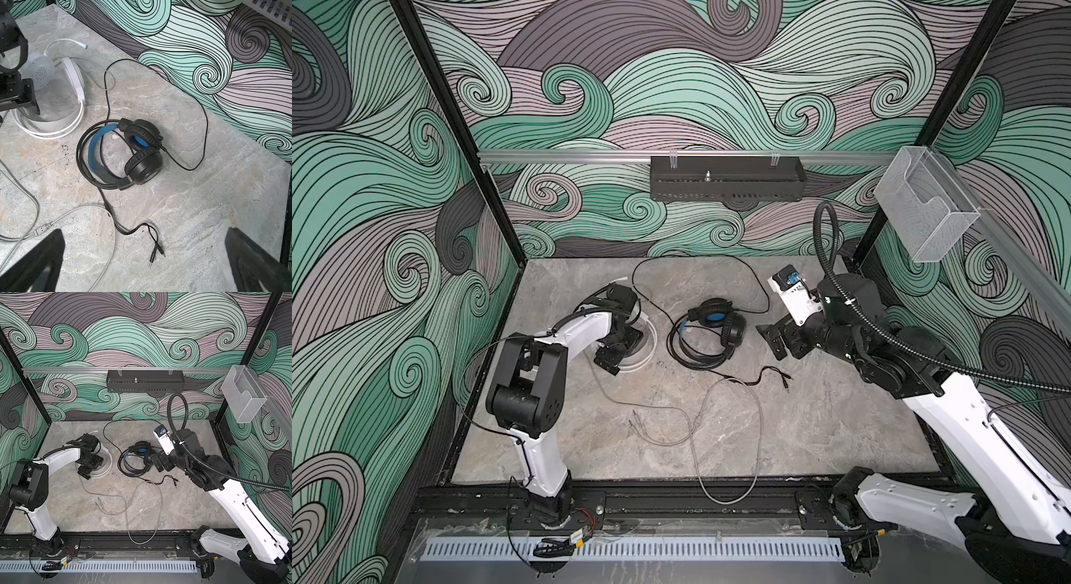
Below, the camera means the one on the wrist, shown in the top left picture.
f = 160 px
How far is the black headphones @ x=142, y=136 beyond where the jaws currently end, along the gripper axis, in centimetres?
31.3

